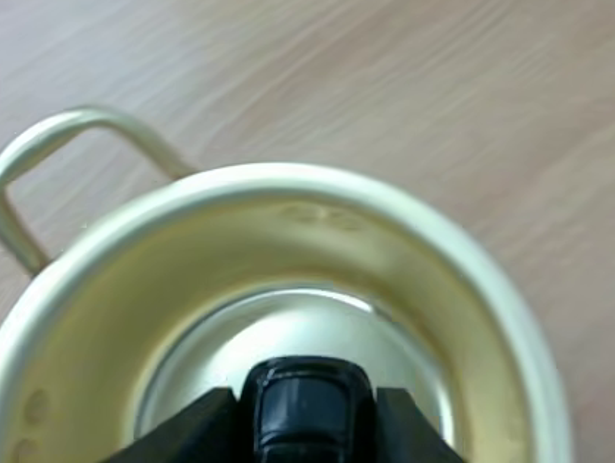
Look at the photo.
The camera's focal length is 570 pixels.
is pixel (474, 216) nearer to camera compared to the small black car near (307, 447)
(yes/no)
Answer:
no
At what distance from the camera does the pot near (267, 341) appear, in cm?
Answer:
About 21.2 cm.
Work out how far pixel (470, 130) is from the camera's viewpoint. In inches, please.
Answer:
It's about 10.1 in away.
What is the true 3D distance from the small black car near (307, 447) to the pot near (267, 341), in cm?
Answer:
~11.0 cm
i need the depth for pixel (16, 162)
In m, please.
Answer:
About 0.270 m from the camera.
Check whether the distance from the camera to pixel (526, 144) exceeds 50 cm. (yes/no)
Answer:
no
